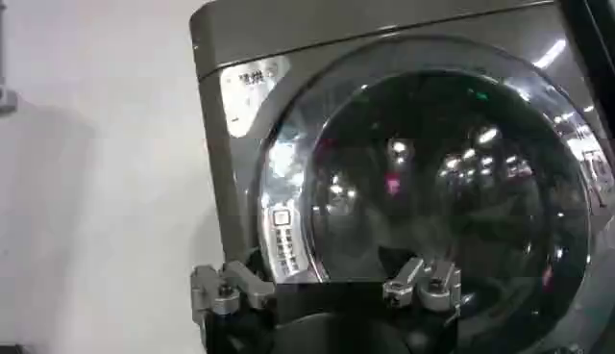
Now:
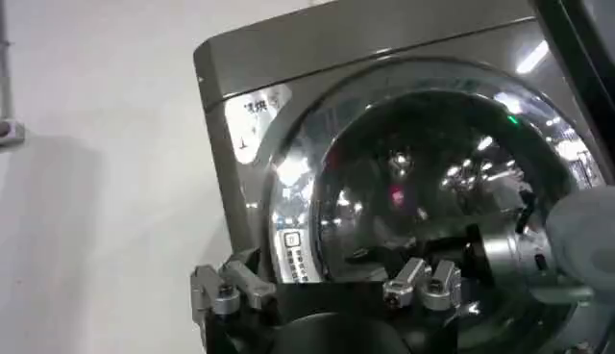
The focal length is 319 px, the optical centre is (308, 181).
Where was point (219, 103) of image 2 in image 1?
[214, 72]
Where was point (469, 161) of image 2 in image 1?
[472, 151]
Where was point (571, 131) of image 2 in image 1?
[581, 122]
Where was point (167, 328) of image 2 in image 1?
[154, 307]
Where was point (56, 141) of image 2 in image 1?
[49, 111]
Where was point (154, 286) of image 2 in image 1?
[142, 263]
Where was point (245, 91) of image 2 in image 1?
[241, 61]
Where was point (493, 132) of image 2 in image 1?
[500, 121]
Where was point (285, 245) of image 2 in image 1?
[274, 225]
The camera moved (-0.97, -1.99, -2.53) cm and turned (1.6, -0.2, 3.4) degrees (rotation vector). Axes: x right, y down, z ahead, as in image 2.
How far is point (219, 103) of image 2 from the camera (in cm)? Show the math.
Match in image 1: (214, 72)
Lens distortion: small
With the camera's turn undone = (214, 72) rotated by (-1.6, 0.2, -3.4) degrees = (210, 88)
Disparity in y = 88 − 103 = -15 px
Pixels from centre = 88 − 181 = -93 px
Depth = (focal length × move down − pixels from centre × move ahead) ÷ disparity = (319 × (-1.99) − (-93) × (-2.53)) ÷ (-15) = (-634.81 − 235.29) ÷ (-15) = -870.1 ÷ (-15) = 58.0 cm
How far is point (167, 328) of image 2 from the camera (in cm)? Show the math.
Match in image 1: (154, 307)
Lens distortion: small
With the camera's turn undone = (154, 307) rotated by (-1.6, 0.2, -3.4) degrees = (162, 326)
Disparity in x = 162 − 167 = -5 px, too small to triangulate
Depth ≈ 116.0 cm
